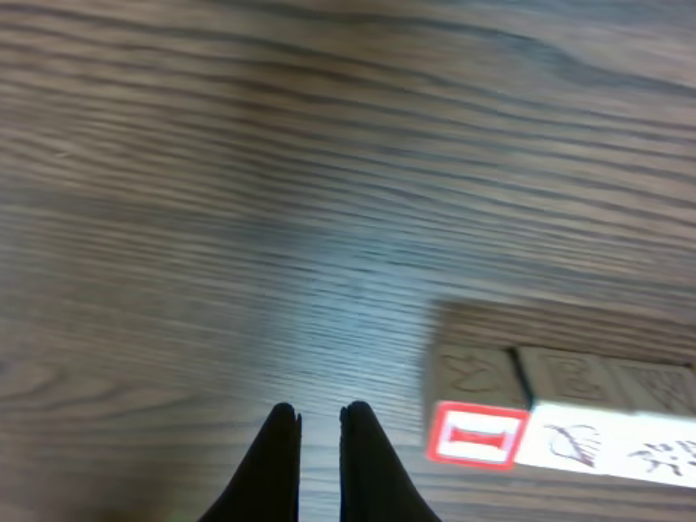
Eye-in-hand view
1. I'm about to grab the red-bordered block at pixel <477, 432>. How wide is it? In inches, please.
1.1 inches wide.
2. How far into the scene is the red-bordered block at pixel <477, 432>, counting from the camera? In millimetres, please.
157 millimetres from the camera.
